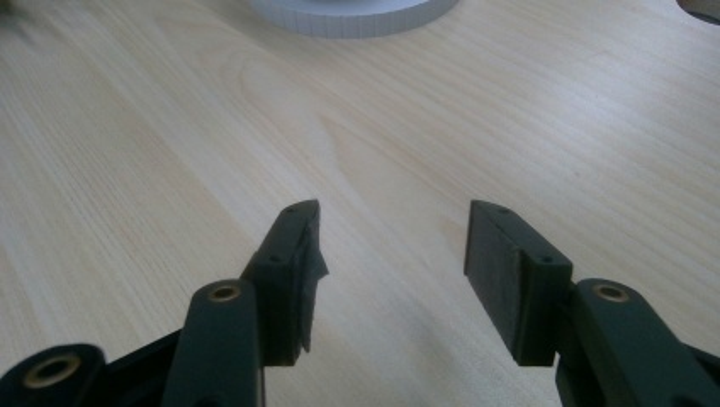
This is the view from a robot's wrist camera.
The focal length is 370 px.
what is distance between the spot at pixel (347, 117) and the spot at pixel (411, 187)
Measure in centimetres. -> Approx. 5.5 cm.
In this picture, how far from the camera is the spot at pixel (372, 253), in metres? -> Approx. 0.151 m.
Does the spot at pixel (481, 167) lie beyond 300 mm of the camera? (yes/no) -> No.
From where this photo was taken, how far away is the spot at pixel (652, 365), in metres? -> Approx. 0.051 m.
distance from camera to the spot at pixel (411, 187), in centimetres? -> Approx. 16.9 cm.
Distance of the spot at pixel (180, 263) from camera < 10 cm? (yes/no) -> No.
